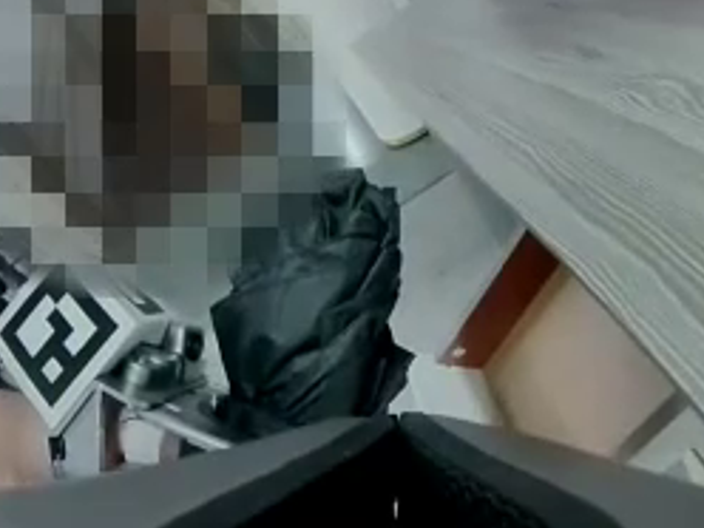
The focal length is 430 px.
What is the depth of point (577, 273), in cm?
18.1
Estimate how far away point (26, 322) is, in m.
0.160
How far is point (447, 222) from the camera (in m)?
1.181
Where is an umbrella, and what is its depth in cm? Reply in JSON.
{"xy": [310, 308], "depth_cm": 20.2}
